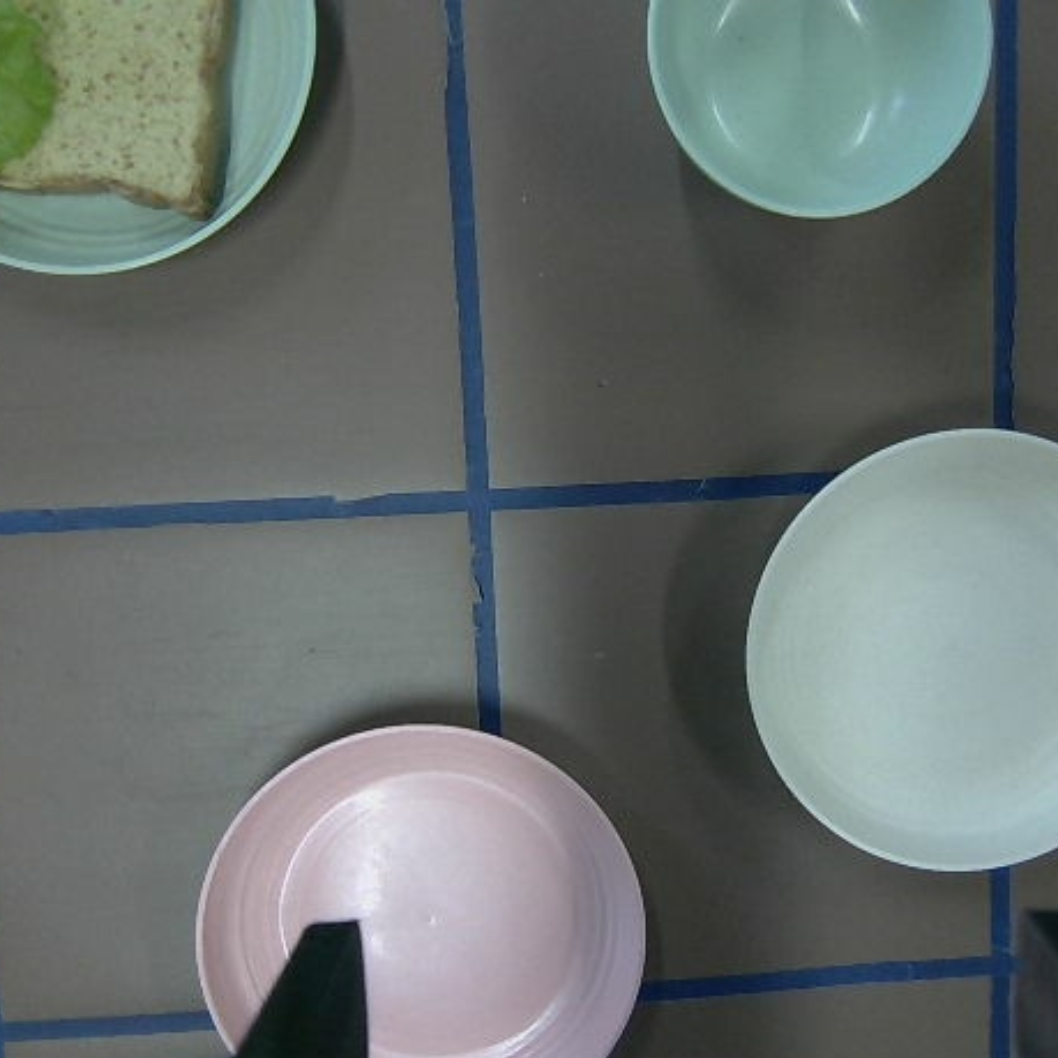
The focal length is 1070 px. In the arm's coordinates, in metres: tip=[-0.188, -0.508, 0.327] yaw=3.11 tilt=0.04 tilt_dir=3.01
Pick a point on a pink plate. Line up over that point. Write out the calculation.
Pink plate: at (485, 874)
Spot straight below the gripper: (596, 600)
Gap right in the image ~ -0.054 m
Gap up in the image ~ -0.132 m
Image right, in the arm's axes = (cos(yaw), sin(yaw)) = (cos(3.11), sin(3.11)) = (-1.000, 0.032)
Image up, in the arm's axes = (-sin(yaw), cos(yaw)) = (-0.032, -1.000)
Move = gap right * image right + gap up * image up = -0.054 * (-1.000, 0.032) + (-0.132) * (-0.032, -1.000) = (0.058, 0.130) m
Target = tip + move = (-0.188, -0.508) + (0.058, 0.130) = (-0.130, -0.378) m
Length of the move = sqrt(0.058**2 + 0.130**2) = 0.142 m
Lined up before moving (within 0.02 m)? 0.142 >= 0.02, so no
